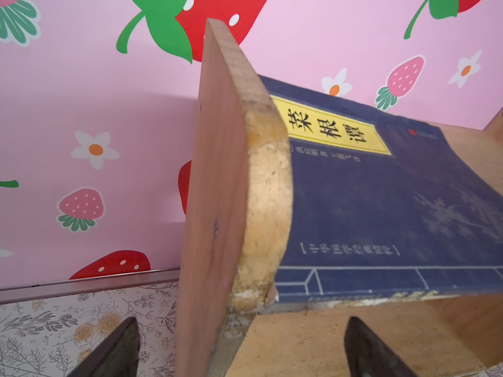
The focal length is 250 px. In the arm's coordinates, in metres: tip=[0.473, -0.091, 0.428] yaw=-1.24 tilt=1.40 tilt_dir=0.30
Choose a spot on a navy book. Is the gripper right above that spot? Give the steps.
Navy book: pixel (404, 227)
Going straight down, the gripper lands at: (241, 332)
Gap right in the picture ~ 0.083 m
Gap up in the picture ~ 0.047 m
Picture right, in the arm's axes = (cos(yaw), sin(yaw)) = (cos(-1.24), sin(-1.24)) = (0.325, -0.946)
Picture up, in the arm's axes = (-sin(yaw), cos(yaw)) = (0.946, 0.325)
Move = gap right * picture right + gap up * picture up = 0.083 * (0.325, -0.946) + 0.047 * (0.946, 0.325) = (0.071, -0.063) m
Target = tip + move = (0.473, -0.091) + (0.071, -0.063) = (0.544, -0.154) m
Distance to move = sqrt(0.071**2 + (-0.063)**2) = 0.095 m
Lined up (within 0.02 m)? 0.095 >= 0.02, so no
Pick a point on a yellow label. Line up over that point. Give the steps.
Yellow label: pixel (312, 124)
Going straight down, the gripper lands at: (241, 332)
Gap right in the picture ~ 0.040 m
Gap up in the picture ~ 0.110 m
Picture right, in the arm's axes = (cos(yaw), sin(yaw)) = (cos(-1.24), sin(-1.24)) = (0.325, -0.946)
Picture up, in the arm's axes = (-sin(yaw), cos(yaw)) = (0.946, 0.325)
Move = gap right * picture right + gap up * picture up = 0.040 * (0.325, -0.946) + 0.110 * (0.946, 0.325) = (0.117, -0.002) m
Target = tip + move = (0.473, -0.091) + (0.117, -0.002) = (0.590, -0.093) m
Distance to move = sqrt(0.117**2 + (-0.002)**2) = 0.117 m
Already lined up (within 0.02 m)? 0.117 >= 0.02, so no
